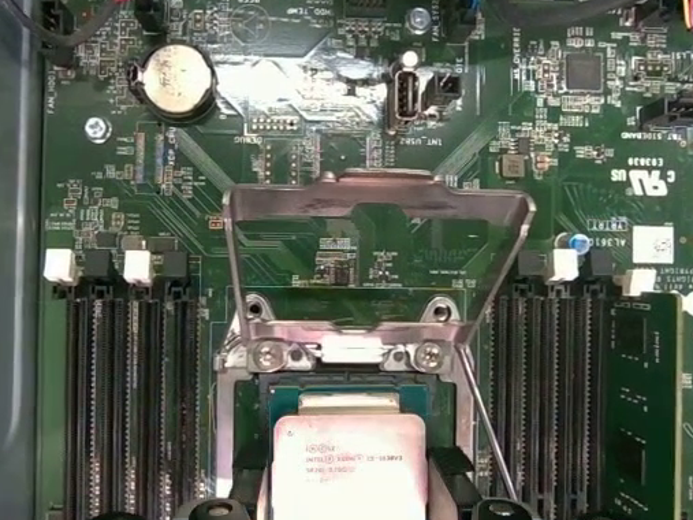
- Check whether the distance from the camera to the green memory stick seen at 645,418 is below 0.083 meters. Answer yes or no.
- No.
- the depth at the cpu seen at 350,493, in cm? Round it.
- That's 14 centimeters.
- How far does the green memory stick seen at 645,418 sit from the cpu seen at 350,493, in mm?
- roughly 81 millimeters
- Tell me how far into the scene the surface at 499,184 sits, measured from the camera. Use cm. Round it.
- The surface at 499,184 sits about 17 centimeters away.
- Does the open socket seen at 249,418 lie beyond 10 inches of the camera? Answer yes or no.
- No.
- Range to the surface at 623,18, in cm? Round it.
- Looks like 17 centimeters.
